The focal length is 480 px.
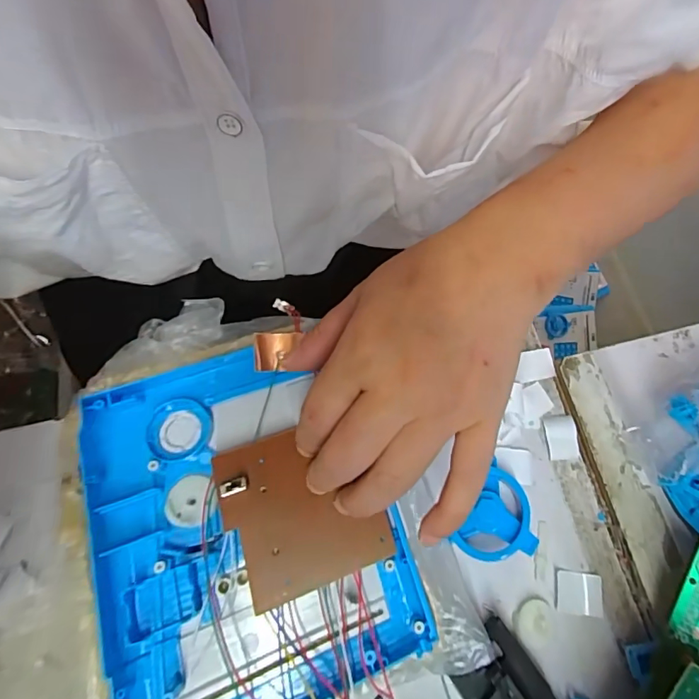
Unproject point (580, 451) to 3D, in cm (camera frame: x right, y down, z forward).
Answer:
(15.3, 6.4, 30.6)

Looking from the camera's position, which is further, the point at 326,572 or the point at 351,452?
the point at 326,572

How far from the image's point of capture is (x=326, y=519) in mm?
258

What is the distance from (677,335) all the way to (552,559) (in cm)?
18.0

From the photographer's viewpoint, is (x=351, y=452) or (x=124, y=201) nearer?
(x=351, y=452)

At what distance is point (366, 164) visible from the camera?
0.782ft

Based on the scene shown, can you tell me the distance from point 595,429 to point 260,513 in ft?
0.668

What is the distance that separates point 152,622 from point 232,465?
0.229 feet

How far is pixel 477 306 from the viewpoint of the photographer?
203 millimetres

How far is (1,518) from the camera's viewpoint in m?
0.293

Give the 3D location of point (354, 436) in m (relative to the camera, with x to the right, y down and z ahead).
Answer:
(0.005, 0.034, 0.210)

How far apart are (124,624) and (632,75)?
0.352 meters

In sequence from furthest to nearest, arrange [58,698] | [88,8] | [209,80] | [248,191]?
[58,698] → [248,191] → [209,80] → [88,8]

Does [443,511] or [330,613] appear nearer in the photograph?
[443,511]

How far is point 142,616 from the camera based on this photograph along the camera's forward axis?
254mm

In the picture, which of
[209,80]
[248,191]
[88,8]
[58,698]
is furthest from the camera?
[58,698]

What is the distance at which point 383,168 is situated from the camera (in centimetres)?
24.5

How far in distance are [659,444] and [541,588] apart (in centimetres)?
11.4

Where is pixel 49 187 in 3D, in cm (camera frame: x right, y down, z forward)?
(-12.0, -6.9, 20.9)

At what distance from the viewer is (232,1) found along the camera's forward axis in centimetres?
18.0

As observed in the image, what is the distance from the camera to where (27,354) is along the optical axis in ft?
3.025

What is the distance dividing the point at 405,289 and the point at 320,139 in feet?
0.273

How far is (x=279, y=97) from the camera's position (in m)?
0.206
